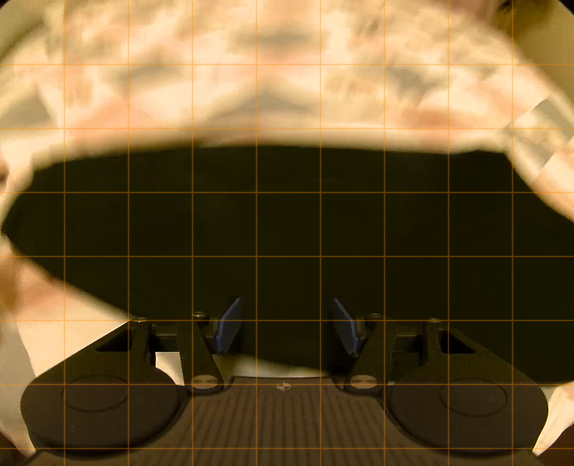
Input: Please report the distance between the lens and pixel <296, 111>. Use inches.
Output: 12.0
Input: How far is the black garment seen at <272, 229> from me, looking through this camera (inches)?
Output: 8.0
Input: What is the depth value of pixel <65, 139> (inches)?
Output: 11.4
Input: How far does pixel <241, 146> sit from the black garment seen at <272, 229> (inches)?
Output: 3.8
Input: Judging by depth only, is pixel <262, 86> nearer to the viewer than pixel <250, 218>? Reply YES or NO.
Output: NO
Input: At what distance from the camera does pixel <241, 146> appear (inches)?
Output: 9.6
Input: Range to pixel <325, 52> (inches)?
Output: 14.7
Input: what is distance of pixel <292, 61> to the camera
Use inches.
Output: 14.3
